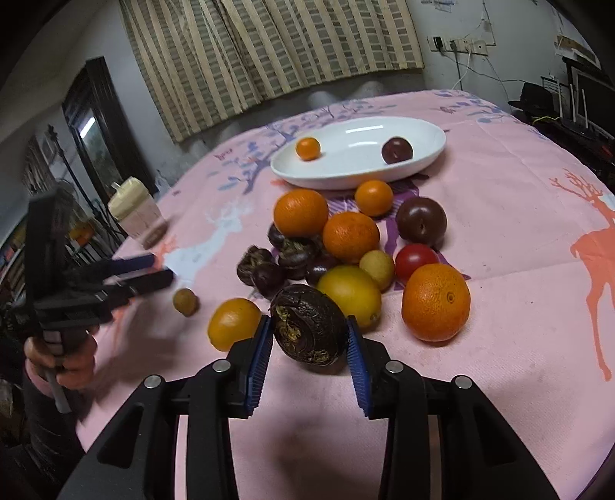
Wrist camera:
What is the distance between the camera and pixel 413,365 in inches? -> 4.5 in
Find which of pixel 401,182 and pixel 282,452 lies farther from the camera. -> pixel 401,182
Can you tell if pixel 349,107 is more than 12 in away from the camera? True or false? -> true
